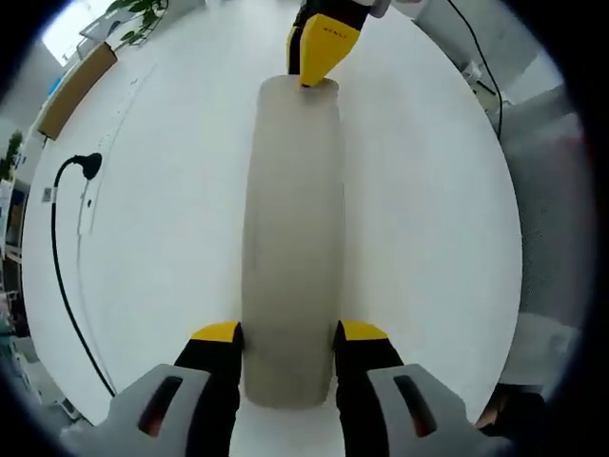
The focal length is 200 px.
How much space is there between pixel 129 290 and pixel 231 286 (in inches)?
4.43

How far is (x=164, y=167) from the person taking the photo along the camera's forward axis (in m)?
0.157

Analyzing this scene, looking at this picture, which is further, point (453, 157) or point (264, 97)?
point (453, 157)

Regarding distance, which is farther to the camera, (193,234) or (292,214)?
(193,234)

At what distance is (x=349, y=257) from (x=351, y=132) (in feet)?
0.362

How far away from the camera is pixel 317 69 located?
0.086 m

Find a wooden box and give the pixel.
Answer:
(76,86)

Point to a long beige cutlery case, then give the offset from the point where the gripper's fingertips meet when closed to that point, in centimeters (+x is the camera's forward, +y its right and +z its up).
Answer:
[293,219], offset (-2.2, 0.1, 5.6)

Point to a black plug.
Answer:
(88, 167)

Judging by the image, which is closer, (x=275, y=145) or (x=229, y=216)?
(x=275, y=145)

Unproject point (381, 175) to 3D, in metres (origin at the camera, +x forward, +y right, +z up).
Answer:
(0.156, 0.071, 0.046)

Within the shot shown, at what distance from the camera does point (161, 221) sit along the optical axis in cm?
14.8

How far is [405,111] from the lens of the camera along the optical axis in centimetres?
17.0

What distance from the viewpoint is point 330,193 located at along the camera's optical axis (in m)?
0.108

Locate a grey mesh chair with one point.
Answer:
(552, 190)

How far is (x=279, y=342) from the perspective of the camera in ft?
0.321

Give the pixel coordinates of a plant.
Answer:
(134, 9)

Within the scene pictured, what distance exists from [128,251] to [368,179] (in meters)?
0.230

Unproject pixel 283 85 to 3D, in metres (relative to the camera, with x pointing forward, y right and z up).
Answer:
(0.109, -0.009, 0.097)

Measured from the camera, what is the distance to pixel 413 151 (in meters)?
0.161

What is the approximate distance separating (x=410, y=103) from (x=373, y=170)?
4.79 inches

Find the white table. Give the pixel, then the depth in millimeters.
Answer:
[162, 248], 144 millimeters

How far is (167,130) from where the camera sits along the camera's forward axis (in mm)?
164
